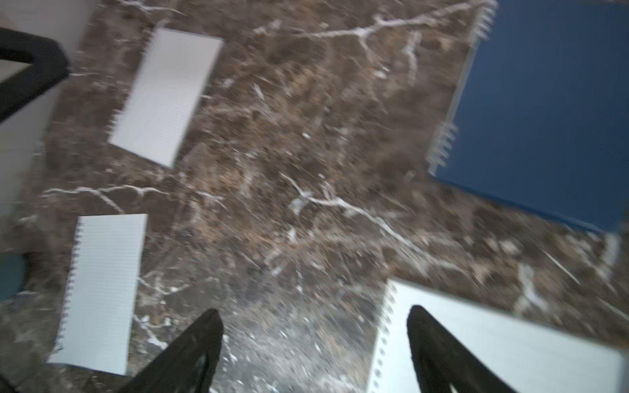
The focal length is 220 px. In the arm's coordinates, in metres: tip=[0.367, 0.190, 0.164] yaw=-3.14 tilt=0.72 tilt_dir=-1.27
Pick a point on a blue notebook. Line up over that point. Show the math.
Blue notebook: pixel (544, 112)
Spot straight below the gripper: (348, 276)
Error right in the image: about 0.194 m
Error up in the image: about 0.152 m
Image right, in the arm's axes = (cos(yaw), sin(yaw)) = (cos(-3.14), sin(-3.14)) = (-1.000, -0.002)
Image up, in the arm's axes = (-sin(yaw), cos(yaw)) = (0.002, -1.000)
Move = error right * image right + error up * image up = 0.194 * (-1.000, -0.002) + 0.152 * (0.002, -1.000) = (-0.194, -0.152) m
New position = tip + move = (0.367, 0.190) + (-0.194, -0.152) = (0.173, 0.038) m
Length of the move = sqrt((-0.194)^2 + (-0.152)^2) = 0.246 m
Already lined up (within 0.02 m)? 0.246 >= 0.02, so no
